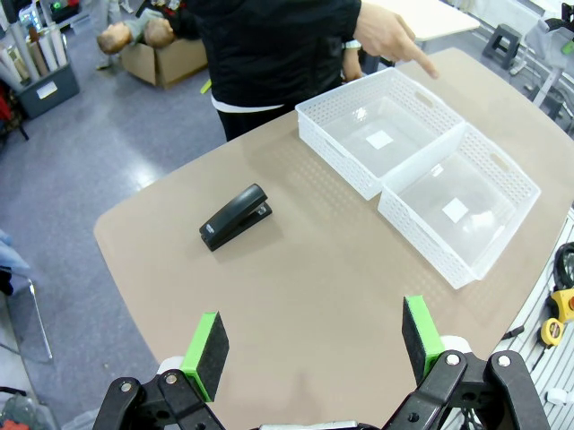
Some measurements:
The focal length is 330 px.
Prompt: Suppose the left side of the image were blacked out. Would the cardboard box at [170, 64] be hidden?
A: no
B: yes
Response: B

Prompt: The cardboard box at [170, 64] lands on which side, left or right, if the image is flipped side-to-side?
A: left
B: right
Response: B

